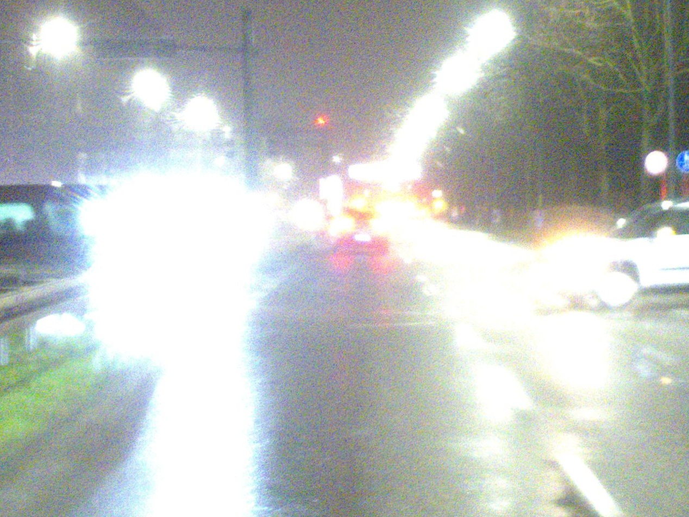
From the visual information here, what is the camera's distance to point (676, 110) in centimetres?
5243

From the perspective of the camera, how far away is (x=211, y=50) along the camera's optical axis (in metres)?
45.5

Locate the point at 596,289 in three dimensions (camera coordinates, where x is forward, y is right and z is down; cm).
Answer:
(2682, 365, 44)

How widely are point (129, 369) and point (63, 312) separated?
96 centimetres

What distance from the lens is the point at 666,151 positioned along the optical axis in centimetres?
5261

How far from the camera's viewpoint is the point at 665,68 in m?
52.4

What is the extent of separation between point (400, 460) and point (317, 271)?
101 feet

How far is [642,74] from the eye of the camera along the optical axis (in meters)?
52.5

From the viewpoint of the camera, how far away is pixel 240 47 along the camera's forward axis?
149ft

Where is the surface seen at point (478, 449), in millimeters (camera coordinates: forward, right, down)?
(11951, 865, 1219)

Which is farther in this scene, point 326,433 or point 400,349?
point 400,349

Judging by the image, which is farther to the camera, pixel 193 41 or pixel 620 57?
pixel 620 57

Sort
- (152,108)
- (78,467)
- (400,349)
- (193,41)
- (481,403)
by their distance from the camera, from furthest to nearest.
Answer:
1. (193,41)
2. (152,108)
3. (400,349)
4. (481,403)
5. (78,467)

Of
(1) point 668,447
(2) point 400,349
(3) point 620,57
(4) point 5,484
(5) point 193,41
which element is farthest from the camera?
(3) point 620,57

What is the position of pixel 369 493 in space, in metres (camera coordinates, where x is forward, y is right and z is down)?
(10.48, 0.14, 1.31)

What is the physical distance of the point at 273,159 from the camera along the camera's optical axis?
4224cm

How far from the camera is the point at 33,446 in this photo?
11156 millimetres

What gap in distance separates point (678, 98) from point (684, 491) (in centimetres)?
4773

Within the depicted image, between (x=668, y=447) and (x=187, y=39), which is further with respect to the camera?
(x=187, y=39)

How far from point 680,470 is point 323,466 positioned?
215 cm

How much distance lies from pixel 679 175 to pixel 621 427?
132 feet

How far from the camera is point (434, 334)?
22.0 m

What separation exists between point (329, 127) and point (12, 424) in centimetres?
3115
